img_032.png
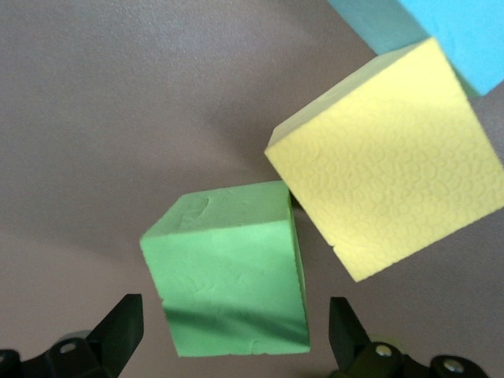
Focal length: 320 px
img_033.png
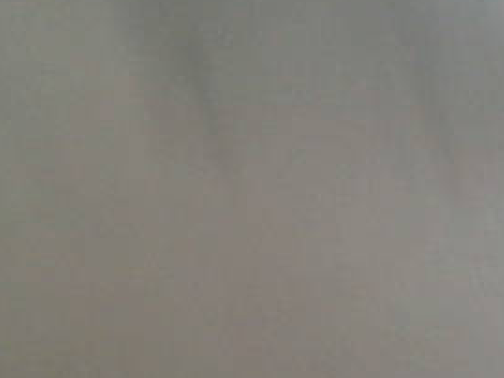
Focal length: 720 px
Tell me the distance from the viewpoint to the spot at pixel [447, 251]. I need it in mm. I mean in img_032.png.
175 millimeters.
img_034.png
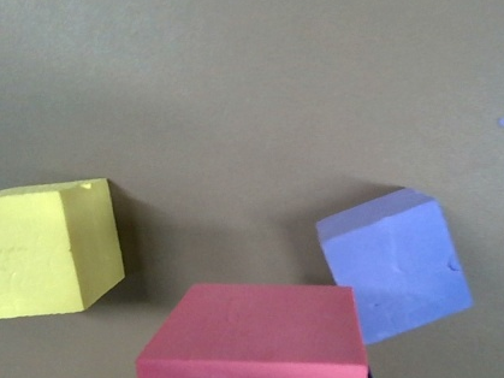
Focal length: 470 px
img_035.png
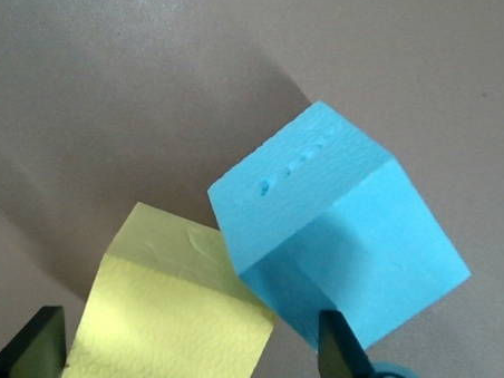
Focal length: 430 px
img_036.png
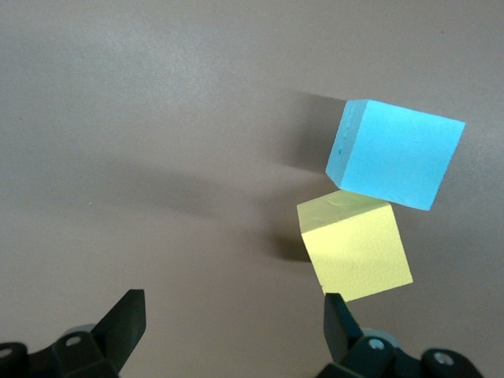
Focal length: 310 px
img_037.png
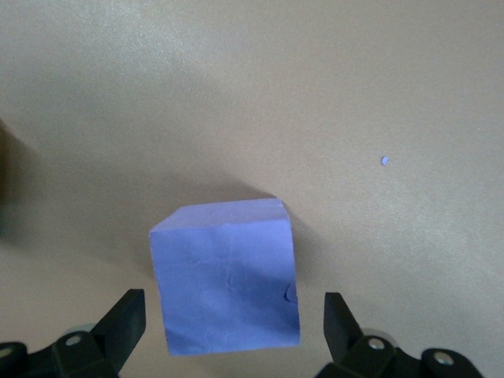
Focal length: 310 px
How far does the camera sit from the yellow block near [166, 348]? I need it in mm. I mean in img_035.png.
143 millimeters.
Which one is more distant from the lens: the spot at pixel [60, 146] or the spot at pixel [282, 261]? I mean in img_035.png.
The spot at pixel [60, 146].
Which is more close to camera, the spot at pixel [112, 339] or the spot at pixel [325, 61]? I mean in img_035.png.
The spot at pixel [112, 339].
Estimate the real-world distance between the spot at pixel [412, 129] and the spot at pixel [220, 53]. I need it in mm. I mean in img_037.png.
119 millimeters.
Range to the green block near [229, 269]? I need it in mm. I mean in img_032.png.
123 millimeters.
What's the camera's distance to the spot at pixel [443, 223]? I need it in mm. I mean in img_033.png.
302 millimeters.
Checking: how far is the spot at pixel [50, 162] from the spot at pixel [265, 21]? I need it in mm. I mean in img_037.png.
153 millimeters.
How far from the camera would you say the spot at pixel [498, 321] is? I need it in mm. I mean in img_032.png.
185 millimeters.
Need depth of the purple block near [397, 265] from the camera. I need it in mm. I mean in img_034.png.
221 millimeters.
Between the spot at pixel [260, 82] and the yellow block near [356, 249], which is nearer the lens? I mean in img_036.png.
The yellow block near [356, 249].
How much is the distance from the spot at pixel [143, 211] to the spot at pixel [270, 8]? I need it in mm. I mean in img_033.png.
112 millimeters.
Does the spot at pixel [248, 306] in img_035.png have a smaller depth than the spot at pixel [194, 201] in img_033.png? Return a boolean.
True
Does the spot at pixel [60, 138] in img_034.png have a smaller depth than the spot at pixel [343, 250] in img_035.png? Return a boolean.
False
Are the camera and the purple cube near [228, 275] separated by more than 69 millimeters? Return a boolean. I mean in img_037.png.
True
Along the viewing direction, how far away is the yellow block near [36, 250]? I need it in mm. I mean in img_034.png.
238 millimeters.
